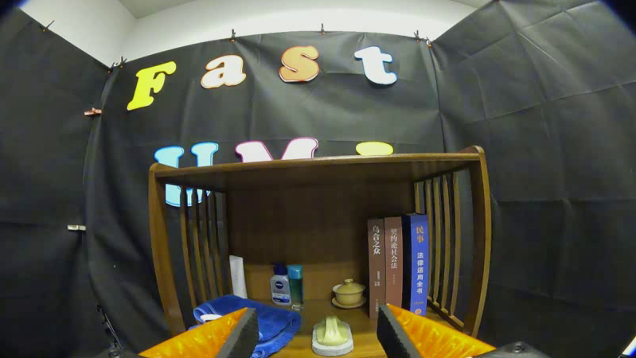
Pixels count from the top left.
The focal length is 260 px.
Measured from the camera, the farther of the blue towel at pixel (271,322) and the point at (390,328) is the blue towel at pixel (271,322).
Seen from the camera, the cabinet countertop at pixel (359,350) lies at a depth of 37.1 centimeters.
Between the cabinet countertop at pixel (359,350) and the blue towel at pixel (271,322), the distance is 17.6 centimeters.
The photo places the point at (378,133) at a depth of 112.7 centimeters.
